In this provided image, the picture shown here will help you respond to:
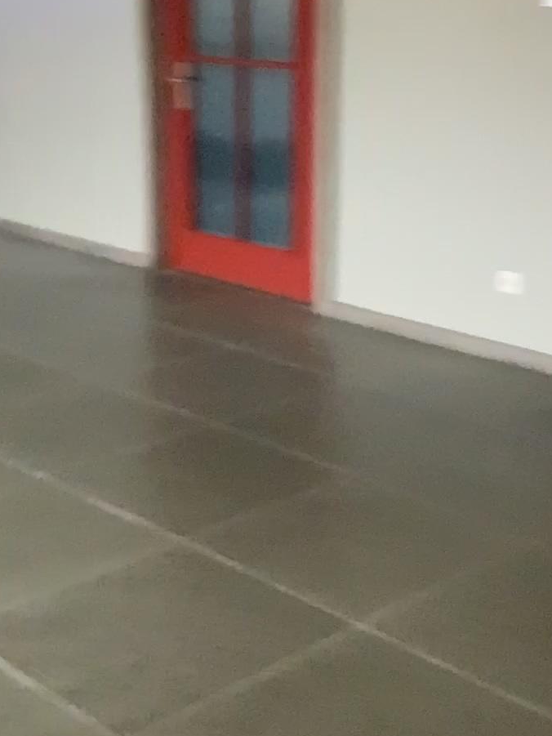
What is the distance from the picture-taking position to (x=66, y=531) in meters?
3.68

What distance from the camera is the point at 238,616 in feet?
10.5

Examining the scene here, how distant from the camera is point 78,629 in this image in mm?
3143

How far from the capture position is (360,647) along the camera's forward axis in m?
3.05

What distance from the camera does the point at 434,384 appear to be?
4.93 meters

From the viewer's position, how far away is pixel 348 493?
3923 millimetres

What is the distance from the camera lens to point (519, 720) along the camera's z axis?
274 cm

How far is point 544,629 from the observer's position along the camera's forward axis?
3121 mm
